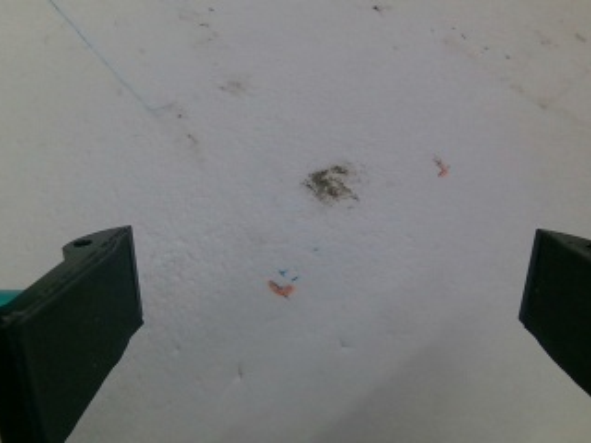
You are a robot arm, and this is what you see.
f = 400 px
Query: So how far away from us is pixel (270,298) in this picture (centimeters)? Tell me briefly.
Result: The range from the camera to pixel (270,298) is 14.0 centimeters.
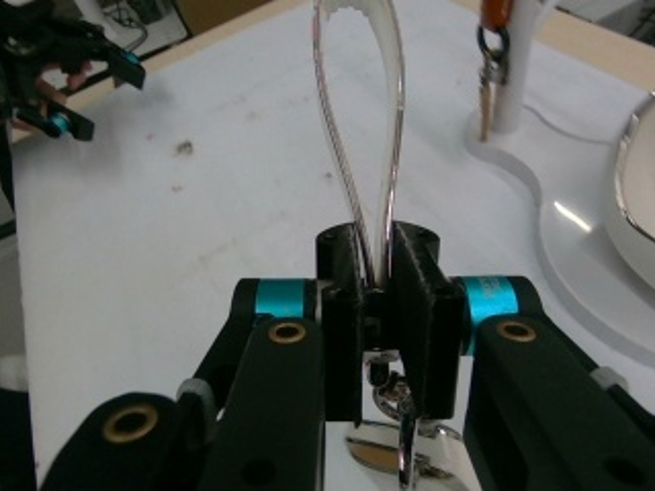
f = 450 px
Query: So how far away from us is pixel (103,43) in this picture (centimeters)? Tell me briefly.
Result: The range from the camera to pixel (103,43) is 44.2 centimeters.
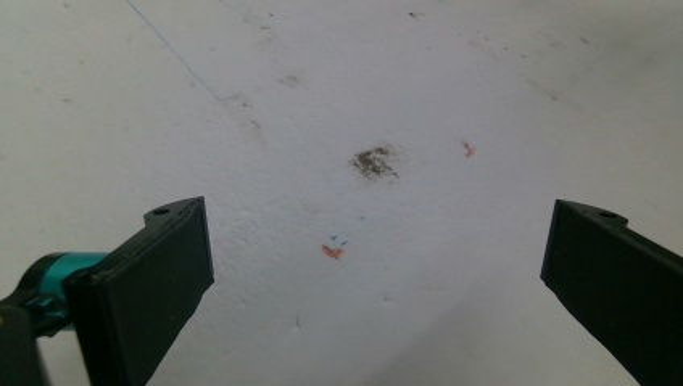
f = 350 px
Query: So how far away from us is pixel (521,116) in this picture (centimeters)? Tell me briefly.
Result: The range from the camera to pixel (521,116) is 21.4 centimeters.
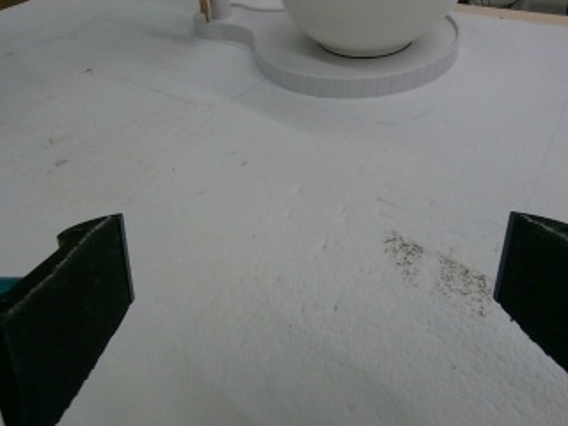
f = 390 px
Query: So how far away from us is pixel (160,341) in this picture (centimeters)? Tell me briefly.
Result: The range from the camera to pixel (160,341) is 16.0 centimeters.
